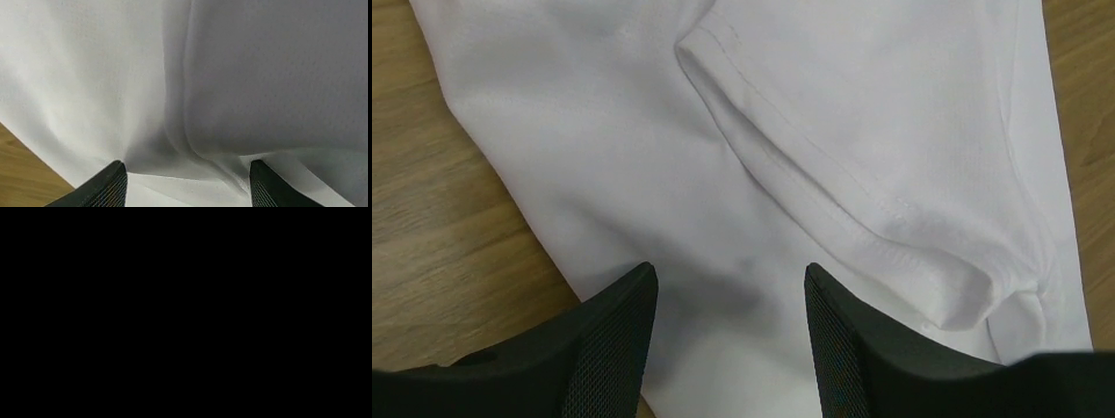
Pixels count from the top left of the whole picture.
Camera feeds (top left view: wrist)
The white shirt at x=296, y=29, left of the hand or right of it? Right, no doubt.
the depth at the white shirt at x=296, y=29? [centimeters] It's 9.9 cm away.
